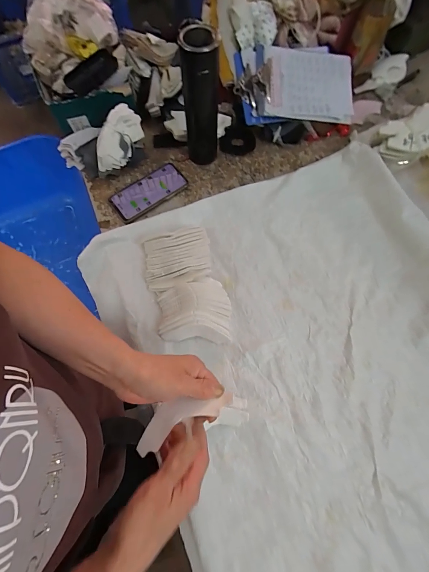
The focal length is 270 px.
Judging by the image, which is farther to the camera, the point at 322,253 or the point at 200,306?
the point at 322,253

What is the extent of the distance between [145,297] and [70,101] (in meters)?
0.43

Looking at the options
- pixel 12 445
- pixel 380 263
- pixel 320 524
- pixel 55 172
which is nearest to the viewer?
pixel 12 445

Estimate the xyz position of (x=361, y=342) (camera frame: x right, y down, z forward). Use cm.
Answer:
(25.9, 9.9, 47.7)

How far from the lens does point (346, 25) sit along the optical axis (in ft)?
1.94

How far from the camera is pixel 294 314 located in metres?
0.50

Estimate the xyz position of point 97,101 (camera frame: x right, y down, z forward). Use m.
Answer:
(-0.240, -0.378, 0.552)

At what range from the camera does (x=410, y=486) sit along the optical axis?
0.41 meters

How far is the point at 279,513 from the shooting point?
39.7 cm

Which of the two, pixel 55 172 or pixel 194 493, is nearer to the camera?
pixel 194 493

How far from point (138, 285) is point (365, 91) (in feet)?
2.42

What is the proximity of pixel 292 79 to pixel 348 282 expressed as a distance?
18.55 inches

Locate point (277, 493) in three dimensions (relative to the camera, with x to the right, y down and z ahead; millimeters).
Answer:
(95, 313, 408)

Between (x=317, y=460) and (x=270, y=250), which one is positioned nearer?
(x=317, y=460)

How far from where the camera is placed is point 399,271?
0.51m

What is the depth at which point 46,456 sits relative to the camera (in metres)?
0.20

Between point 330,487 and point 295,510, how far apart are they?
0.06 meters

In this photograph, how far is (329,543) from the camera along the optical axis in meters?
0.39

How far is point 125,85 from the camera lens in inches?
21.92

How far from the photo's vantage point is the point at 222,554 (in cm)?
38.5

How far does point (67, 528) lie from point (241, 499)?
273 mm

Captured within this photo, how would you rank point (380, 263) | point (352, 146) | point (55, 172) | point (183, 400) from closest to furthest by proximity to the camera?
point (183, 400)
point (380, 263)
point (352, 146)
point (55, 172)

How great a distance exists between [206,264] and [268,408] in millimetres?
272
